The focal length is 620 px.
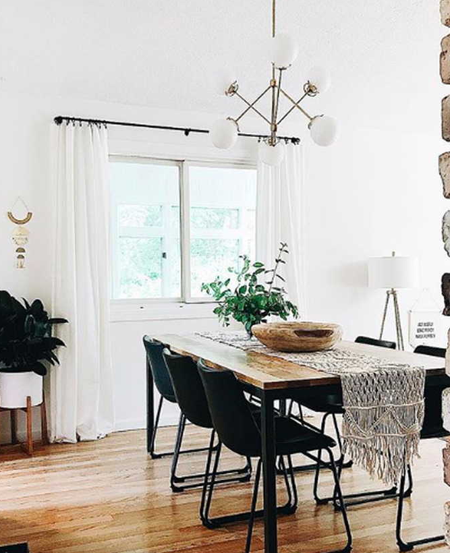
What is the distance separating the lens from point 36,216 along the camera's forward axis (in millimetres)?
4454

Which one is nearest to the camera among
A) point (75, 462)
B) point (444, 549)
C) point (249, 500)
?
point (444, 549)

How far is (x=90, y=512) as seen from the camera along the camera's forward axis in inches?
122

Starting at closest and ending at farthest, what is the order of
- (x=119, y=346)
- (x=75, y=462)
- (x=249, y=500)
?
(x=249, y=500) → (x=75, y=462) → (x=119, y=346)

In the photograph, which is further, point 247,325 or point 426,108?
point 426,108

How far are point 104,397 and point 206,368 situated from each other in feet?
7.12

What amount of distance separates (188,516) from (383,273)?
2880 millimetres

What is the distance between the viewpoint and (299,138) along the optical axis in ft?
17.3

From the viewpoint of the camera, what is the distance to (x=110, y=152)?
4717 mm

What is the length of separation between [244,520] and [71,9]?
8.80 feet

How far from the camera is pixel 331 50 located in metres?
3.71

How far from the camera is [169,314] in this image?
4892 millimetres

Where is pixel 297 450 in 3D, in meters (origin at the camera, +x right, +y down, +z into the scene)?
(0.31, 0.75, 2.64)

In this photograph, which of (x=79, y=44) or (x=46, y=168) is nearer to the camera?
(x=79, y=44)

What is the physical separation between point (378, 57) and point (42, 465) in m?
3.31

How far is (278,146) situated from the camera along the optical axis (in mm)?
3429

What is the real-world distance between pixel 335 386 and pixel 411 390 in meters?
0.31

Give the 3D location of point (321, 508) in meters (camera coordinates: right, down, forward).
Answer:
(0.49, 1.17, 3.13)

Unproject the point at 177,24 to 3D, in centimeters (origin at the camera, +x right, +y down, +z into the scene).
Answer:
(-26, -136, 332)

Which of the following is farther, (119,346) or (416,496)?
(119,346)

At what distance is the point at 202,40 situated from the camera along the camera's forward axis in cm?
356

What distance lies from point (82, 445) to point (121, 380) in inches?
24.2

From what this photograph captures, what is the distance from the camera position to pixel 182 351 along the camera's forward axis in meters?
3.45
